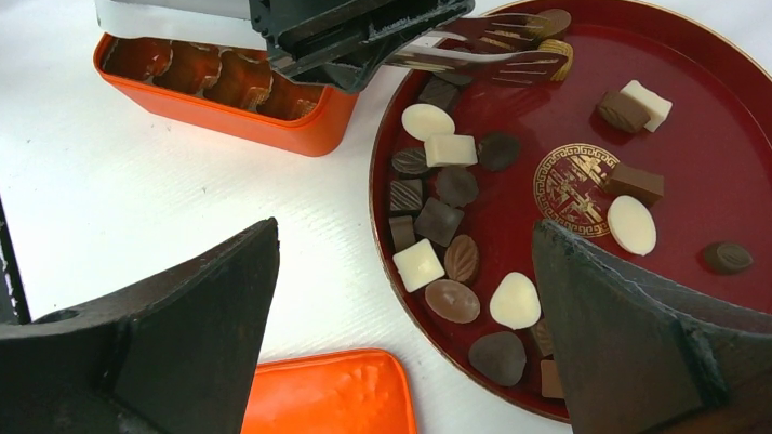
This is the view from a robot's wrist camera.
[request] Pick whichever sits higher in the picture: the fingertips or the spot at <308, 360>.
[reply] The fingertips are higher in the picture.
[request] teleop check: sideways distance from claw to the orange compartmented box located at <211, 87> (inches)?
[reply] Roughly 5.7 inches left for the orange compartmented box located at <211, 87>.
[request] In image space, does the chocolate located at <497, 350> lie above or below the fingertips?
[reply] In the shot, the chocolate located at <497, 350> is below the fingertips.
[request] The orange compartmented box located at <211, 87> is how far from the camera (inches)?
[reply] Roughly 13.6 inches from the viewpoint.
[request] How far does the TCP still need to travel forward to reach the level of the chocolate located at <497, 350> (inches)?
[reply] I'd say 0.7 inches.
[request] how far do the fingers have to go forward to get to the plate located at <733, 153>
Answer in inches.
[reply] Close to 5.6 inches.
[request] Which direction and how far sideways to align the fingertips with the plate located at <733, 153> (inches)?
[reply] Something like 9.3 inches right.
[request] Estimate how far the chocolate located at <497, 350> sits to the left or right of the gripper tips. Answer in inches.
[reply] Maybe 2.2 inches right.
